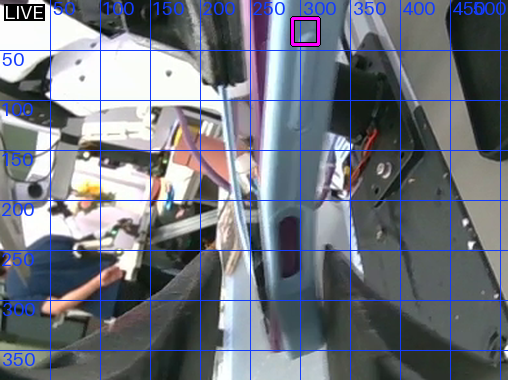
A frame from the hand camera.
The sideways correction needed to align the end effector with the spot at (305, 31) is 0.7 centimetres right.
